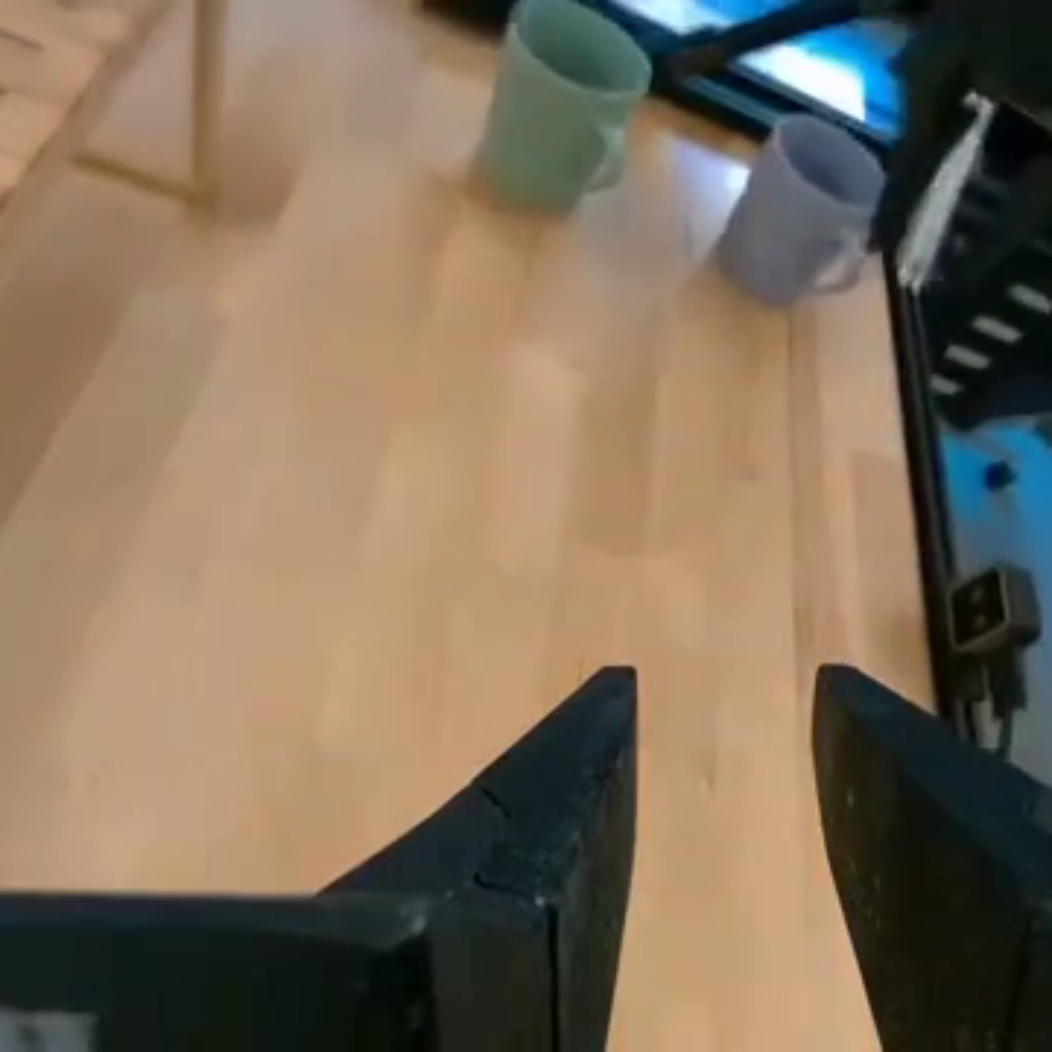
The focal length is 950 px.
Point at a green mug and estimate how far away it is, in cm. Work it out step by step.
Pixel: (577, 68)
Edges: (494, 91), (628, 123)
Apparent size = √((628 - 494)² + (123 - 91)²) = 138 px
True size ≈ 8.5 cm
Depth = focal length × true size / apparent size = 950 × 8.5 / 138 = 58.5 cm
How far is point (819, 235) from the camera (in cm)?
62.4
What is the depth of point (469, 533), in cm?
48.5
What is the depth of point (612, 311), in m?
0.616
